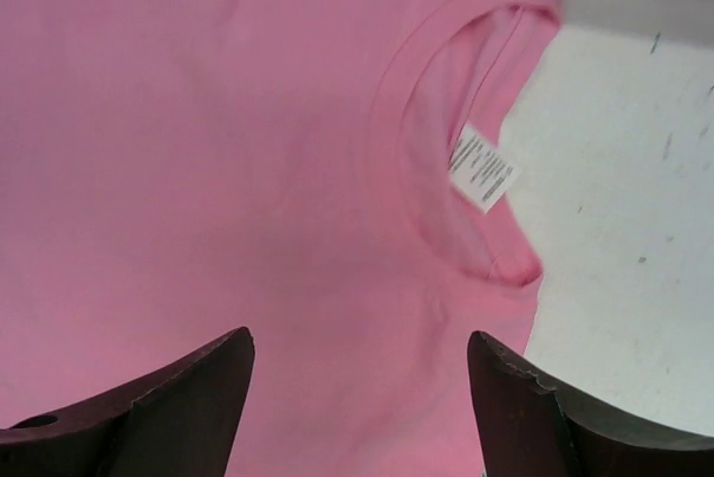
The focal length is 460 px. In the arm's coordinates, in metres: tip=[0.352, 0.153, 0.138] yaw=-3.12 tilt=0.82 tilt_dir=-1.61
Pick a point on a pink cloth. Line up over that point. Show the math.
Pink cloth: pixel (221, 165)
Going straight down, the gripper lands at: (354, 304)
Offset right in the picture ≈ -0.073 m
Offset up in the picture ≈ 0.078 m
Picture right, in the arm's axes = (cos(yaw), sin(yaw)) = (cos(-3.12), sin(-3.12)) = (-1.000, -0.022)
Picture up, in the arm's axes = (-sin(yaw), cos(yaw)) = (0.022, -1.000)
Move = offset right × picture right + offset up × picture up = -0.073 × (-1.000, -0.022) + 0.078 × (0.022, -1.000) = (0.075, -0.076) m
Goal = tip + move = (0.352, 0.153) + (0.075, -0.076) = (0.427, 0.077) m
Distance to move = √(0.075² + (-0.076)²) = 0.107 m
Lined up already (within 0.02 m)? 0.107 ≥ 0.02, so no
